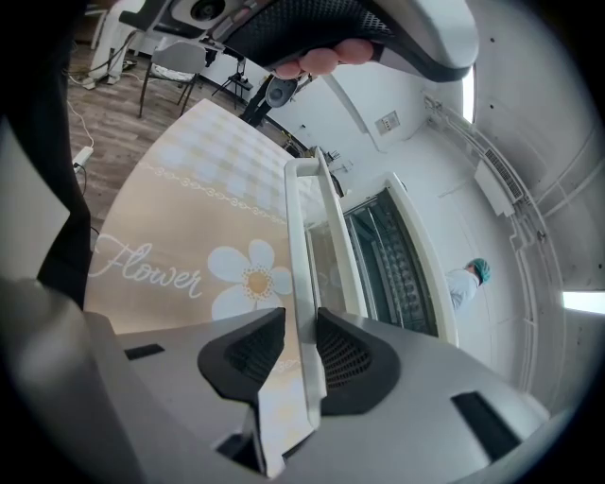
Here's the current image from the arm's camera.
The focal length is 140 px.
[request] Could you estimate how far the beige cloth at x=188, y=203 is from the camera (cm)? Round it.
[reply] I'd estimate 20 centimetres.
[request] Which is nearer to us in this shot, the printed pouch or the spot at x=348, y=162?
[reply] I can't answer that: there isn't a printed pouch in the photo.
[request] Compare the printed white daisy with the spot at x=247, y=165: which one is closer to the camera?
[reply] The printed white daisy is in front.
